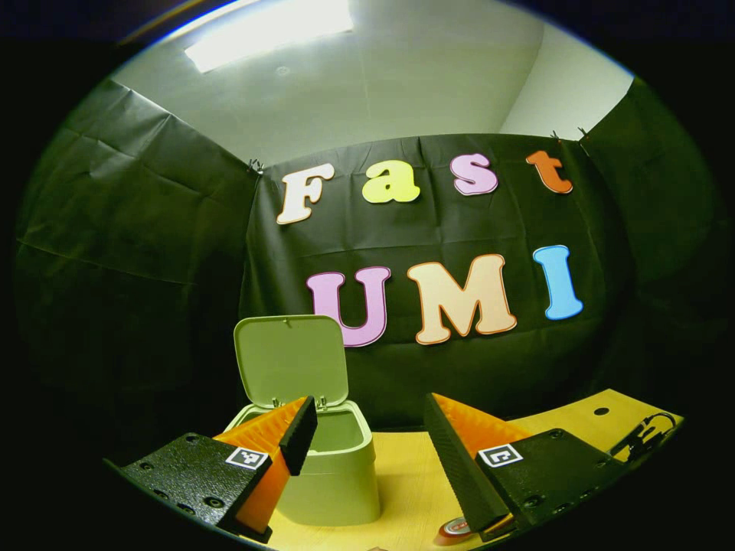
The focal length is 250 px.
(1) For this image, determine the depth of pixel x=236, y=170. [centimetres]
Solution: 91.1 cm
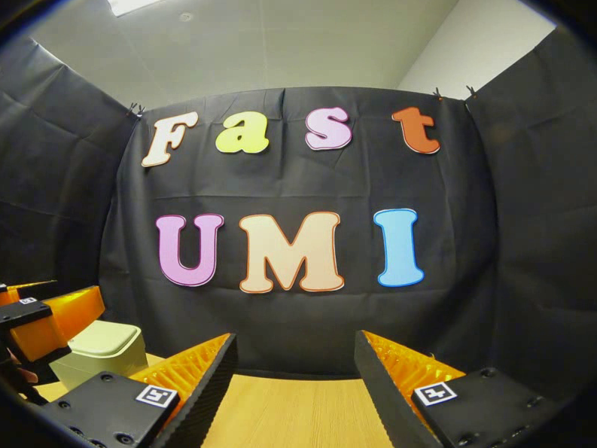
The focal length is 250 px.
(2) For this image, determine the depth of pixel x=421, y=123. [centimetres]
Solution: 92.9 cm
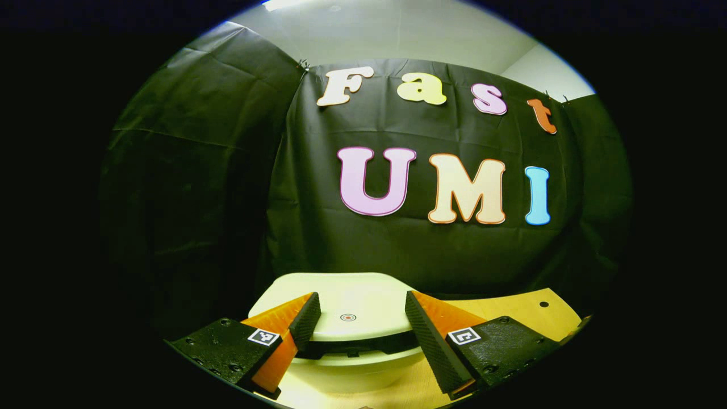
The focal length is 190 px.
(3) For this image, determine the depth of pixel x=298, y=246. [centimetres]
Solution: 81.6 cm
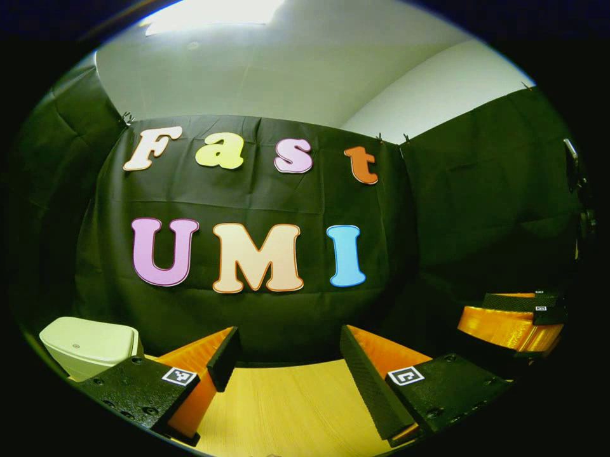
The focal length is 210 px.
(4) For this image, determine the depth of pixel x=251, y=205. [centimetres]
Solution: 76.2 cm
